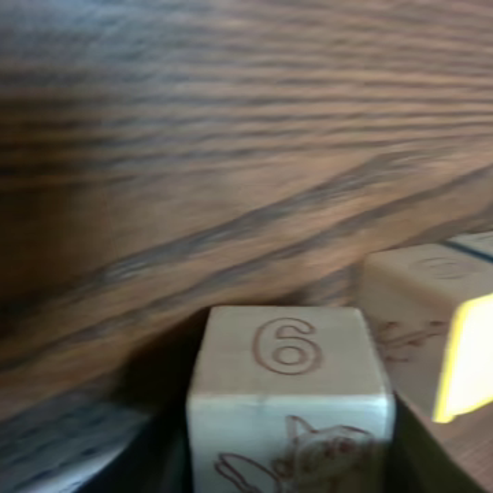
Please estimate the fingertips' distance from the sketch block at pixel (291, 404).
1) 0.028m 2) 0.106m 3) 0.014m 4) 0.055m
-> 1)
